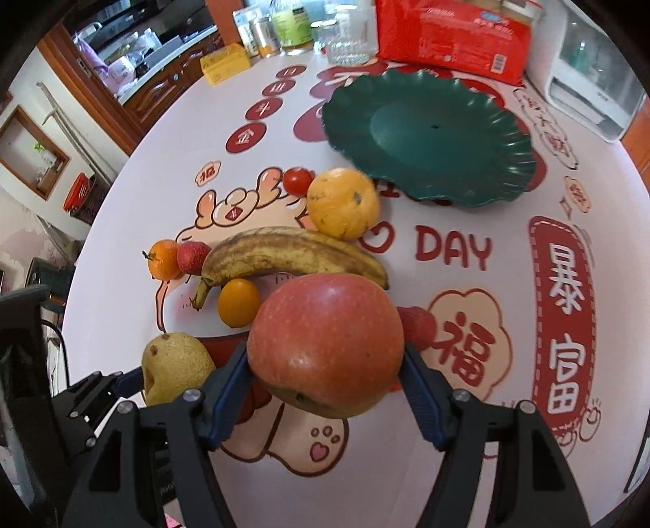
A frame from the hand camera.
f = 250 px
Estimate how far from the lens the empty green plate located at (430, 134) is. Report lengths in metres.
I'd say 0.217 metres.
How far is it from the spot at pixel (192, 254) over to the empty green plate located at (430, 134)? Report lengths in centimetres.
It's about 26.3 centimetres.
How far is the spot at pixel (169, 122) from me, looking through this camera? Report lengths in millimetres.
The camera is 349 millimetres from the spot at pixel (169, 122).
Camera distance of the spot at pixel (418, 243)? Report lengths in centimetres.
I'd estimate 18.9 centimetres.
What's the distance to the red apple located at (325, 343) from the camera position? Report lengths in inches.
About 3.3 inches from the camera.
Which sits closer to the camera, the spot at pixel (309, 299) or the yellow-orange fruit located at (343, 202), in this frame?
Closer: the spot at pixel (309, 299)
